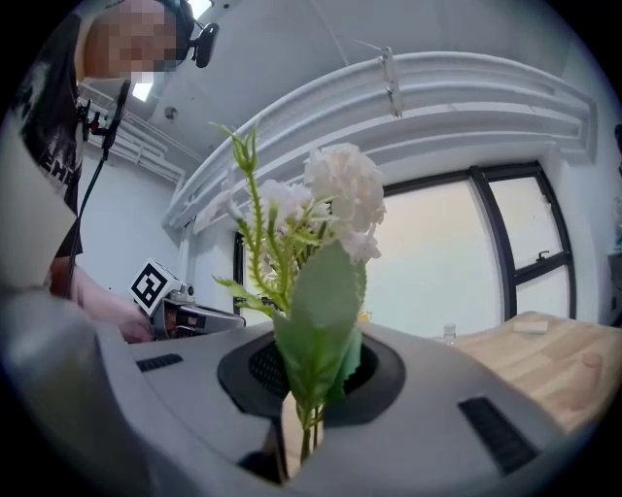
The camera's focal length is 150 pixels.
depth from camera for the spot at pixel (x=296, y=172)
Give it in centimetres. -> 116.4cm
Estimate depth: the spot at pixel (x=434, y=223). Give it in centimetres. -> 91.1cm
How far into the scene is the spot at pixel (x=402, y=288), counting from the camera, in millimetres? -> 948mm
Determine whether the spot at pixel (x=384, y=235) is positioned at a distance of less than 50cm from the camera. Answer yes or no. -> no
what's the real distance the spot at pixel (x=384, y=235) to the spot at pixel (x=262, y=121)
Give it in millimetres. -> 1135mm
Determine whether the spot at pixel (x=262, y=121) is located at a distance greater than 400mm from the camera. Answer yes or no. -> yes
